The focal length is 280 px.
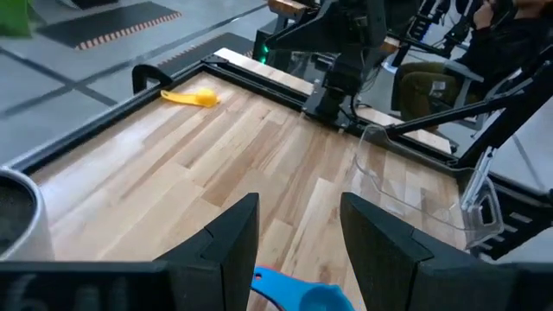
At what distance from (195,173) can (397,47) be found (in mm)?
1547

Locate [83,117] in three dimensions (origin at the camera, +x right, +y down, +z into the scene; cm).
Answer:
(-124.9, -25.8, 177.6)

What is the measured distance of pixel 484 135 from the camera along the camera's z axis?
0.629 metres

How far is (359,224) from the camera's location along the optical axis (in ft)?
0.287

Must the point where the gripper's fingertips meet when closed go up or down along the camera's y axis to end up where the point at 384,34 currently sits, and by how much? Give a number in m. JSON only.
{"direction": "up", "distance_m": 0.149}

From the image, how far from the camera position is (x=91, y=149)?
1.614ft

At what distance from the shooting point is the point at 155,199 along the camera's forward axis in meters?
0.452

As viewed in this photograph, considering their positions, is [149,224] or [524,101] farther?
[524,101]

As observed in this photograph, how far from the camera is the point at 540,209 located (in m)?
0.670

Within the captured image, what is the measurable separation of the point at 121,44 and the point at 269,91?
8.069ft

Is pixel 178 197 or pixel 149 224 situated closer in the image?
pixel 149 224

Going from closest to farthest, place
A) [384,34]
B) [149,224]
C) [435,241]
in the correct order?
[435,241]
[384,34]
[149,224]

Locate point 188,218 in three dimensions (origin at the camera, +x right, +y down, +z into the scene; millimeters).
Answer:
(-142, 96, 442)

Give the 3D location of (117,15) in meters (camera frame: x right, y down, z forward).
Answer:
(-1.737, -1.531, 2.981)

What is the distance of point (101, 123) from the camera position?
0.523 metres

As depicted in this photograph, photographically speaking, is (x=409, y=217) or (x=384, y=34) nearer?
(x=384, y=34)

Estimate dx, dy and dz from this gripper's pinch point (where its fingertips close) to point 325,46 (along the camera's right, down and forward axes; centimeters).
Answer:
(4.5, -15.1, 22.0)

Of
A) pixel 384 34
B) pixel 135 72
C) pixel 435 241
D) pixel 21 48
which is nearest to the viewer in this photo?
pixel 435 241

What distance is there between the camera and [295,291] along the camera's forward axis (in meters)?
0.333

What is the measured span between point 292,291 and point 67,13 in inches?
140.41

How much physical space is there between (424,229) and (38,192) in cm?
60.1

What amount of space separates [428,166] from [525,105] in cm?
23.1

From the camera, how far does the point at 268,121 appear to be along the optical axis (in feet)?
2.265

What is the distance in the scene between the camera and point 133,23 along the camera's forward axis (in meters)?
2.944

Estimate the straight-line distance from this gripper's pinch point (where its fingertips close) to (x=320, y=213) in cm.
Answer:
42.0

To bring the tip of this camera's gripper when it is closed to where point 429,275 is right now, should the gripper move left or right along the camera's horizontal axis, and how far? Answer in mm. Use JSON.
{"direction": "right", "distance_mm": 20}

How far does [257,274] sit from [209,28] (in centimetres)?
353.1
